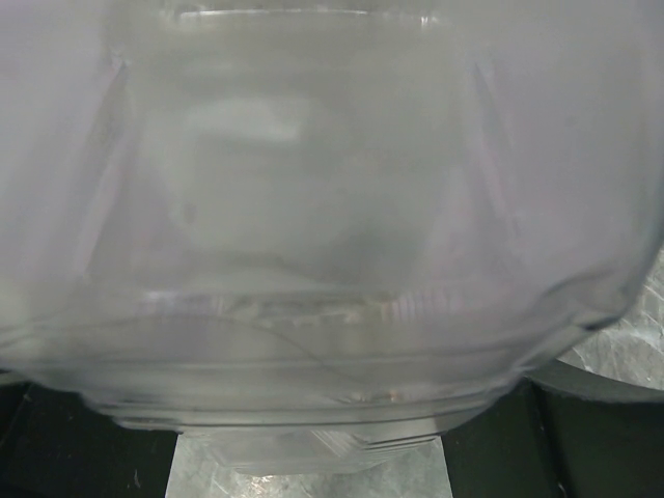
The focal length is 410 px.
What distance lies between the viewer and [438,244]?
0.762ft

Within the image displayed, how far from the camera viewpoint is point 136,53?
0.903ft

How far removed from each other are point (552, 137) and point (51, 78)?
0.330m

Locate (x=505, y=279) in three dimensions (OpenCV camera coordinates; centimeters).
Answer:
(9.7, 1.6, 22.5)

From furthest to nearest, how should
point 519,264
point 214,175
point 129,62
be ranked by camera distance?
point 129,62 > point 214,175 > point 519,264

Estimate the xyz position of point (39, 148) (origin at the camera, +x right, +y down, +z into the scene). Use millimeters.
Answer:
(-183, -65, 252)

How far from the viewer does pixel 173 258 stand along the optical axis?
23.0 centimetres

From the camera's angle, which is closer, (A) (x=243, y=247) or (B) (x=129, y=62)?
(A) (x=243, y=247)

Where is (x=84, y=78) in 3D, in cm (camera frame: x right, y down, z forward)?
(-16.5, -11.6, 26.9)

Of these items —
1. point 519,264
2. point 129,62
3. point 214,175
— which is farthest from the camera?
point 129,62

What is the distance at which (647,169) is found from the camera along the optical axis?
0.251 metres

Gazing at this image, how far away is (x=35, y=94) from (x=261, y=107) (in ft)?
0.484

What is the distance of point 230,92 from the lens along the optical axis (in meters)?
0.268

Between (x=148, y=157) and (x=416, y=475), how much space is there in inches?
9.44

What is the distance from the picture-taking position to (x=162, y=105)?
268mm

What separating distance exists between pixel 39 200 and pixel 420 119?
0.240 m

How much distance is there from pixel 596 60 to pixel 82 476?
354mm

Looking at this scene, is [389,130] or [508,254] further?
[389,130]

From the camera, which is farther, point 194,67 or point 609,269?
point 194,67

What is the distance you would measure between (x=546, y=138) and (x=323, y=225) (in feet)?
0.510

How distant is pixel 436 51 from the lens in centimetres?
28.0

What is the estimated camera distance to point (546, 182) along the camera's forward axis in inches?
9.75

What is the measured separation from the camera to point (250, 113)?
0.867 ft
